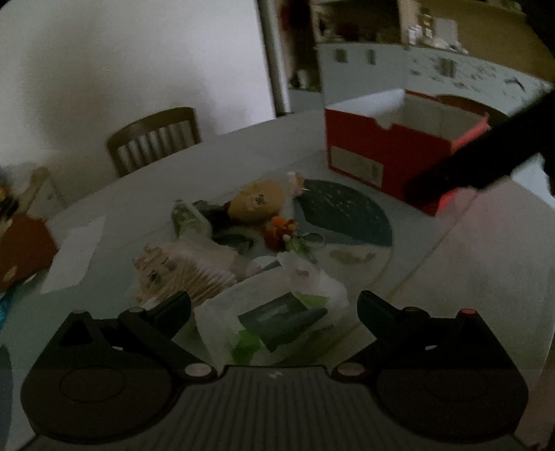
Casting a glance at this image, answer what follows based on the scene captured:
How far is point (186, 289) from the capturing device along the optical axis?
217 millimetres

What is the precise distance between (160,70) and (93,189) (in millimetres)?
667

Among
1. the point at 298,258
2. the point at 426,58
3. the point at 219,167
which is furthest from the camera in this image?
the point at 426,58

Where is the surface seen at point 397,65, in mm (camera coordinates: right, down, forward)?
(1011, -1372, 1662)

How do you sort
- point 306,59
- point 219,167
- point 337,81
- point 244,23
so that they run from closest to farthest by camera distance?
point 219,167 → point 244,23 → point 337,81 → point 306,59

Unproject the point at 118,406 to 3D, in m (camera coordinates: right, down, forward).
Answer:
(-0.034, 0.038, 0.039)

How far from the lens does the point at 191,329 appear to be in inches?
9.25

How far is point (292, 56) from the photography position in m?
2.680

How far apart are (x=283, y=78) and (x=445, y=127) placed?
293.1cm

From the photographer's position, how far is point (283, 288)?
185 mm

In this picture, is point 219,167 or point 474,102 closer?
point 219,167

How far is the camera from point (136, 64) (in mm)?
895

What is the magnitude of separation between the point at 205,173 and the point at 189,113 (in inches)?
31.19

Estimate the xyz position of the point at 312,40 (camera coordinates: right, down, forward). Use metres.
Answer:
(0.414, -2.138, 2.337)

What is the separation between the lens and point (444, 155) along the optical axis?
0.827ft

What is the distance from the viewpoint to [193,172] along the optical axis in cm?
50.6

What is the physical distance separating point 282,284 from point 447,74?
2102 millimetres

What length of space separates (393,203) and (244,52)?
1287 mm

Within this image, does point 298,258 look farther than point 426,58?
No

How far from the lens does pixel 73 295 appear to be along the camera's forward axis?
0.284m

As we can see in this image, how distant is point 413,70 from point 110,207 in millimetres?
2197

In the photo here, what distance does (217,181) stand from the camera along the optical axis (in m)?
0.458

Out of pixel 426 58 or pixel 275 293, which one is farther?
pixel 426 58
